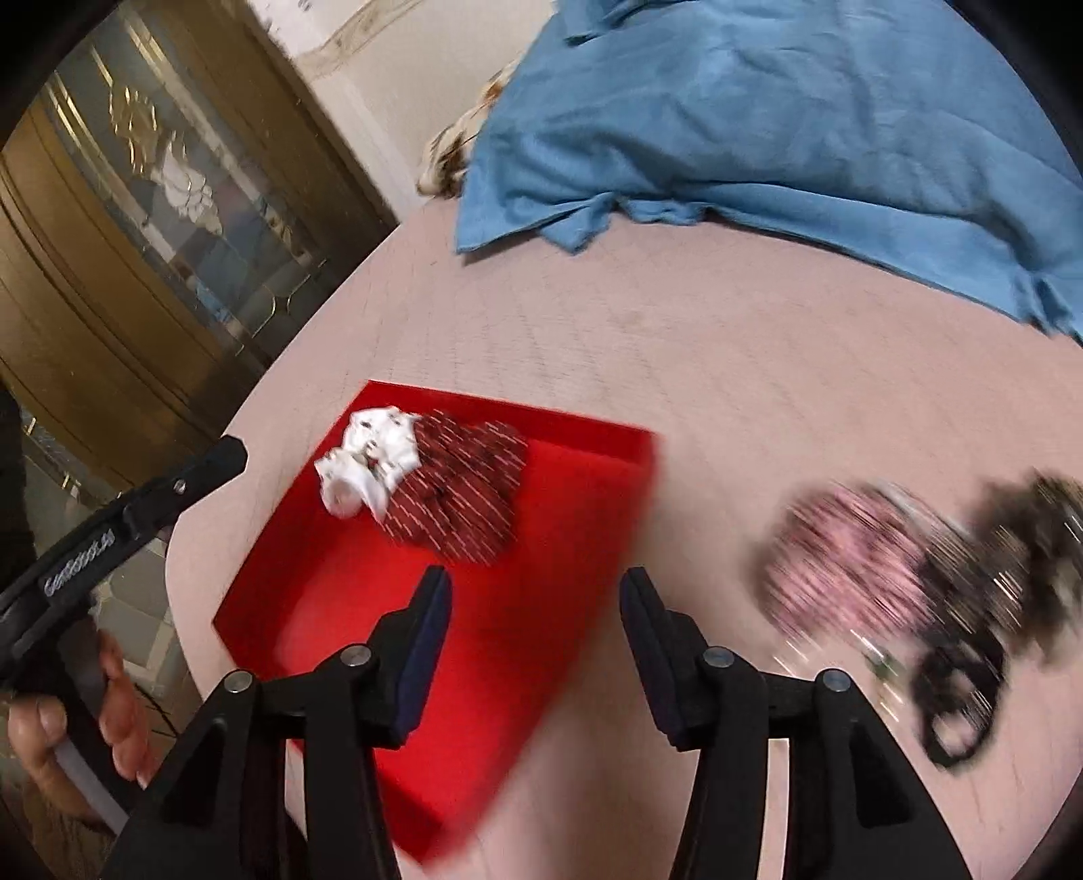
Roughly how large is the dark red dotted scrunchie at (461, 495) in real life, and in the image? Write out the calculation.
Real size ≈ 7.8 cm
Opposite edges: (439, 554), (480, 424)
Apparent size = √((480 − 439)² + (554 − 424)²) = 136 px
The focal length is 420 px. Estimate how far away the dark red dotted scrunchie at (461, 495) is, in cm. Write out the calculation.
Depth = focal length × real size / apparent size = 420 × 7.8 / 136 = 24.1 cm
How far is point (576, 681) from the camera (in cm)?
17.6
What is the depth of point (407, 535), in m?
0.230
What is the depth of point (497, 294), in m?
0.389
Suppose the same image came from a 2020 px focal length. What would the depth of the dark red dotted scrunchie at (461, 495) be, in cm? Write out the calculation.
Depth = focal length × real size / apparent size = 2020 × 7.8 / 136 = 115.9 cm
